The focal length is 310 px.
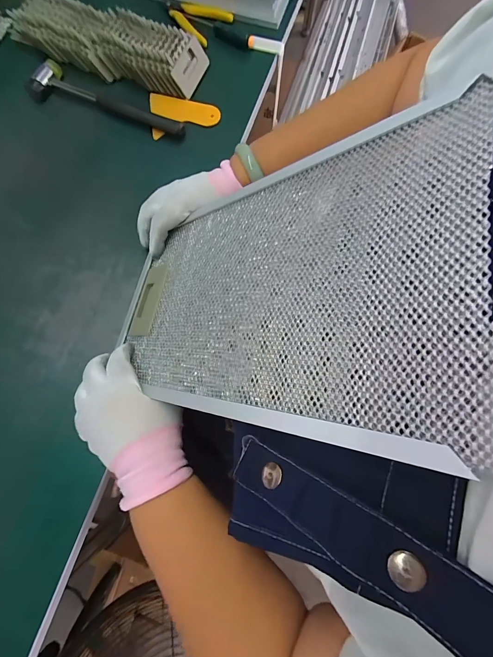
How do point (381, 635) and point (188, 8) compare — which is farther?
point (188, 8)

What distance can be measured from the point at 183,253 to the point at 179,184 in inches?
3.34

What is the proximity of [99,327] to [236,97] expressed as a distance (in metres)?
0.422

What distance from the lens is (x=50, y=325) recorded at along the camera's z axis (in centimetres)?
37.2

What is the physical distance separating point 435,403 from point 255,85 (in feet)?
1.823

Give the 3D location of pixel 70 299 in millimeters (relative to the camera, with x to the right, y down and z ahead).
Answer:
(-217, -36, 381)

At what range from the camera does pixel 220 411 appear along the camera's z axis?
22.9cm

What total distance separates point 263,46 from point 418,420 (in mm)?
600

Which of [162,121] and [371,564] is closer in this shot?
[371,564]

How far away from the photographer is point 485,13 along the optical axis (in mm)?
210

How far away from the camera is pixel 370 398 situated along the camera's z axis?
0.167 meters

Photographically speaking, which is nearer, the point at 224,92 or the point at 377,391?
the point at 377,391

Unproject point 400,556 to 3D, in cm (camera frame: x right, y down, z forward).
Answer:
(6.6, 9.8, 13.7)

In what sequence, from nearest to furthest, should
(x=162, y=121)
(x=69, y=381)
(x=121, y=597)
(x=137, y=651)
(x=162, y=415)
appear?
1. (x=162, y=415)
2. (x=69, y=381)
3. (x=162, y=121)
4. (x=137, y=651)
5. (x=121, y=597)

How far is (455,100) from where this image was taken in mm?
174

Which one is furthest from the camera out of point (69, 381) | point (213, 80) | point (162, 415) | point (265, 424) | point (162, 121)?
point (213, 80)

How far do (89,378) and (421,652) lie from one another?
29.5 centimetres

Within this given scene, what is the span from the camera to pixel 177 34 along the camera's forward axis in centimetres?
43.9

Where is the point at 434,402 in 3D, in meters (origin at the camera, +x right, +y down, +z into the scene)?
(0.088, 0.034, 0.148)

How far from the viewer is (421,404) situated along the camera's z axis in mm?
152

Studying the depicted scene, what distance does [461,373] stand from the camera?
0.469 feet

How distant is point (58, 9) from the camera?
44.7 centimetres

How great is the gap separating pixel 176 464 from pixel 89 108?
502 mm
